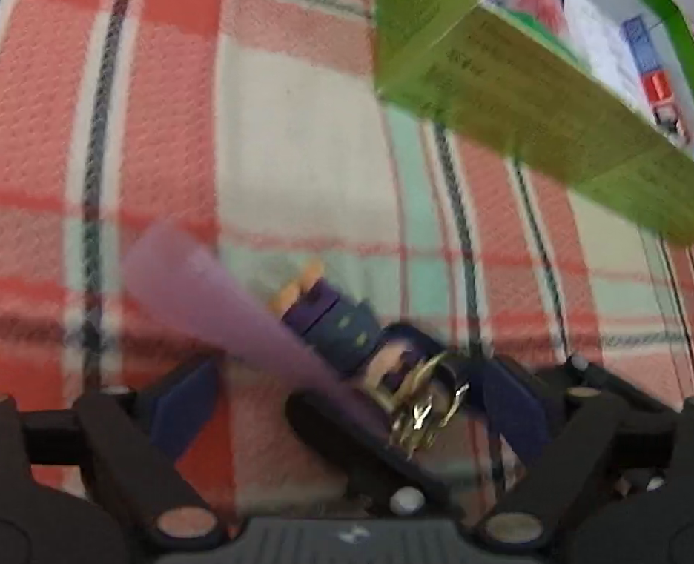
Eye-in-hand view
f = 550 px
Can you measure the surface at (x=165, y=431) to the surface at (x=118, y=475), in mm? roughly 42 mm
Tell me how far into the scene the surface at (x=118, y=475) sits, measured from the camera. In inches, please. roughly 2.8 in
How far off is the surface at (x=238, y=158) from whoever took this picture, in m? roughly 0.175 m
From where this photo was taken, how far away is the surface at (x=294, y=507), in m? roughly 0.151 m
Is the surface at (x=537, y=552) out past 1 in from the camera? yes
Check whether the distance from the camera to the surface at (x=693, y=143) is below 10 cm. no
